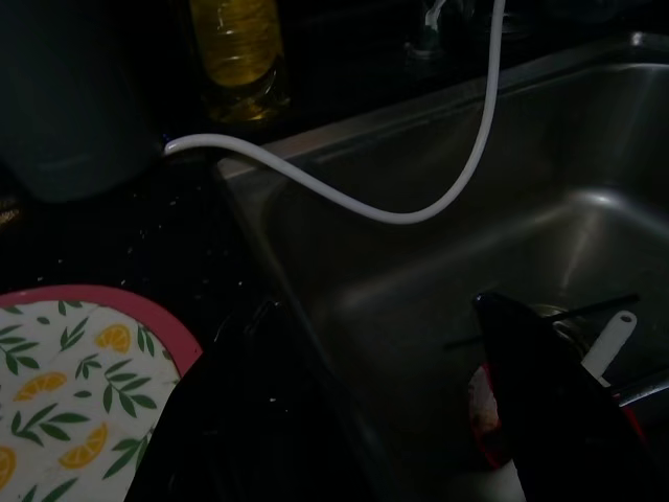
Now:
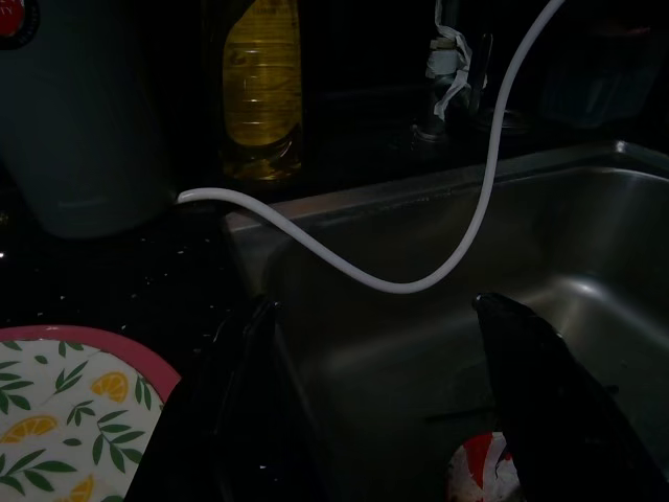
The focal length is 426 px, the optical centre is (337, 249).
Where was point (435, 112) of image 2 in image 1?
[426, 22]
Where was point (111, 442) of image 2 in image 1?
[120, 391]
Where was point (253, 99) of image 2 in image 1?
[228, 31]
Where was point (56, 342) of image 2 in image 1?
[55, 302]
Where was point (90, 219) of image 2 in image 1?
[76, 179]
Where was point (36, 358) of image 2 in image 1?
[38, 319]
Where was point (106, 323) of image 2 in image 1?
[105, 280]
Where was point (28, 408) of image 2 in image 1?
[37, 367]
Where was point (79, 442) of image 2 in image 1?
[90, 394]
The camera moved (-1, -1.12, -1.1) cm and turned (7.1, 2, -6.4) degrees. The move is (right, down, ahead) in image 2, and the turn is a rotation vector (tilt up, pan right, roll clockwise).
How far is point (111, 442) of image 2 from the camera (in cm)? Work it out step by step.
Match in image 1: (120, 391)
Lens distortion: small
Without the rotation = (120, 391) rotated by (-7.1, -2, 6.4) degrees = (71, 428)
Disparity in x = 71 - 111 = -40 px
Pixels from centre = 71 - 337 = -266 px
Depth = (focal length * move right - pixels from centre * move ahead) / disparity = (426 * (-1) - (-266) * (-1.1)) / (-40) = (-426 - 292.6) / (-40) = -718.6 / (-40) = 18.0 cm
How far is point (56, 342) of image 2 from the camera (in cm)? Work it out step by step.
Match in image 1: (55, 302)
Lens distortion: small
Without the rotation = (55, 302) rotated by (-7.1, -2, 6.4) degrees = (20, 324)
Disparity in x = 20 - 56 = -36 px
Pixels from centre = 20 - 337 = -317 px
Depth = (focal length * move right - pixels from centre * move ahead) / disparity = (426 * (-1) - (-317) * (-1.1)) / (-36) = (-426 - 348.7) / (-36) = -774.7 / (-36) = 21.5 cm
